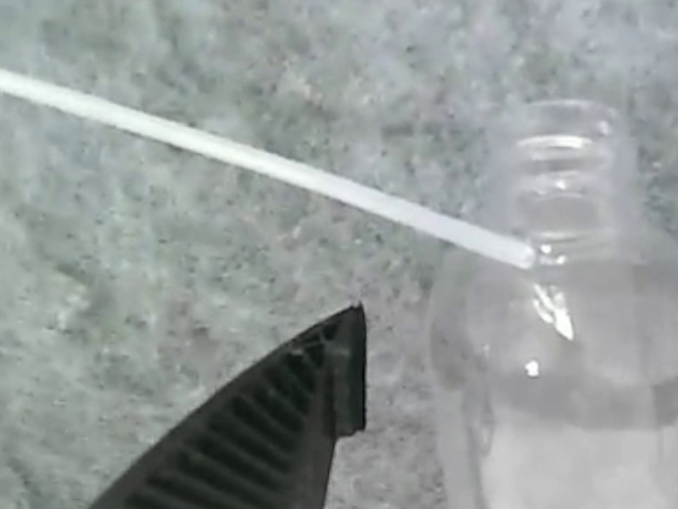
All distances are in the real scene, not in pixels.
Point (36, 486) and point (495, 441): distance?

Roughly 9.4 cm.

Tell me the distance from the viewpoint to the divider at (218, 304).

No divider visible.

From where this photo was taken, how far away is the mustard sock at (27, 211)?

Not in the image.

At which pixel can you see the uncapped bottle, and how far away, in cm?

(585, 494), 15.4 cm

